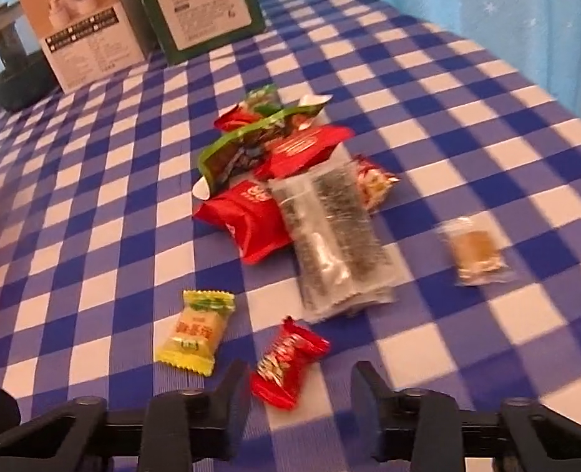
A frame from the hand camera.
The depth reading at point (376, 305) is 0.222 meters.
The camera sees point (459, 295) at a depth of 0.212 meters.
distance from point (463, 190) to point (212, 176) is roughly 0.155 meters
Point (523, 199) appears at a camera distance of 0.244 meters.
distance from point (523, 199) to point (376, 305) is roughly 0.109 meters
